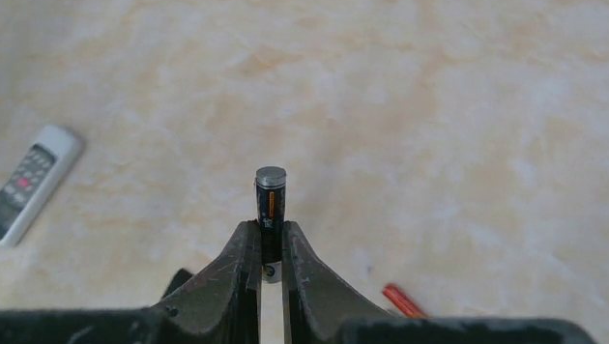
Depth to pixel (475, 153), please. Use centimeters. 32.9
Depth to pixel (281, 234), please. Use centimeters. 14.1
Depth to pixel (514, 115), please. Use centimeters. 33.1
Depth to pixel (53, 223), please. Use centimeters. 41.3
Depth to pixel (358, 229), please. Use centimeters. 33.2
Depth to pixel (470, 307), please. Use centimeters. 29.4
